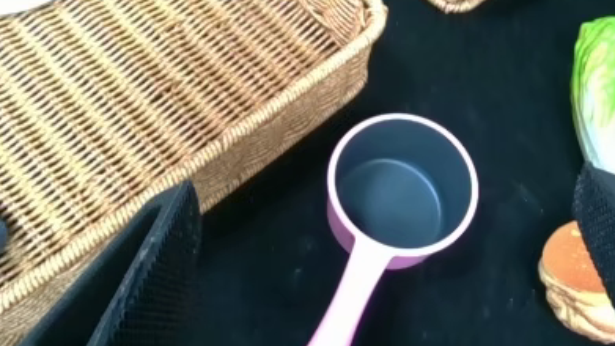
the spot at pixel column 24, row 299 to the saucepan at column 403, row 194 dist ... 22 cm.
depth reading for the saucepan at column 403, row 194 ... 33 cm.
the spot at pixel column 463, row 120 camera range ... 36 cm.
